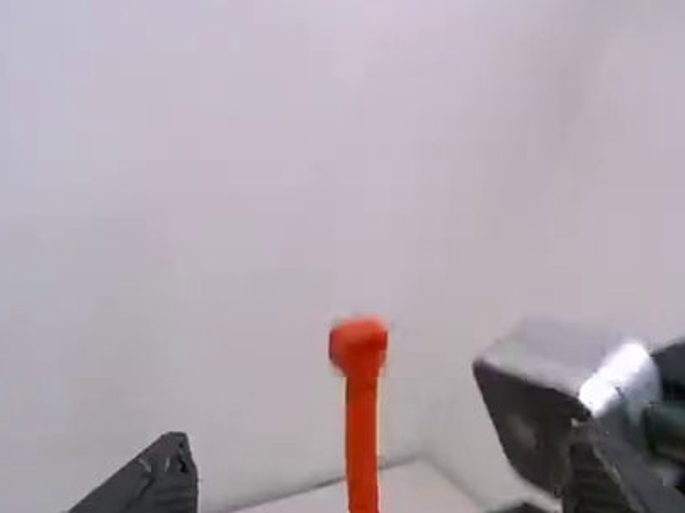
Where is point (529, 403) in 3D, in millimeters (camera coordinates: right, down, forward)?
(46, 36, 163)

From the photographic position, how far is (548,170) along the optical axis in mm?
1016

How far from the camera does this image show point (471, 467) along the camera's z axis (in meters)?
1.064

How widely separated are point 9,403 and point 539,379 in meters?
0.512

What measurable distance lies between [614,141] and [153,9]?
710 millimetres

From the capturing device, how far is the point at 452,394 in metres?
1.092

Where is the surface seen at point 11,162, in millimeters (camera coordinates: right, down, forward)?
(-230, -66, 470)

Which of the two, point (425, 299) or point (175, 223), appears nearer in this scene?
point (175, 223)

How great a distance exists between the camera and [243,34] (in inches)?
21.83

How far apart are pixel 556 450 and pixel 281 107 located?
1.643ft

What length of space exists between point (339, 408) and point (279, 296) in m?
0.241

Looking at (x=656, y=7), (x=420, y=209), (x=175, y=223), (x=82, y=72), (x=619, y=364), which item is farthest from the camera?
(x=656, y=7)

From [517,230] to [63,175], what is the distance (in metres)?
0.726

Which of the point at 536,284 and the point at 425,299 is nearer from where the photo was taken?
the point at 425,299

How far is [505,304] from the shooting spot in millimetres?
1044

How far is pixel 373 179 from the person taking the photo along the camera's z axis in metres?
0.749

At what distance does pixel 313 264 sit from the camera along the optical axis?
739mm

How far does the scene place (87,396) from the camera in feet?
1.974

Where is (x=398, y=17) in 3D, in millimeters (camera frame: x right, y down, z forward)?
(58, -246, 668)

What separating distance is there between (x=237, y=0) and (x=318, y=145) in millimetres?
175

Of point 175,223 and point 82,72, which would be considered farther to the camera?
point 175,223

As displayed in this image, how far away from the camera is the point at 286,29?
0.582 metres

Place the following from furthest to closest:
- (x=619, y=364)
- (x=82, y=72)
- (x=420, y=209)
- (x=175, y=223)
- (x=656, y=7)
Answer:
1. (x=656, y=7)
2. (x=420, y=209)
3. (x=175, y=223)
4. (x=82, y=72)
5. (x=619, y=364)
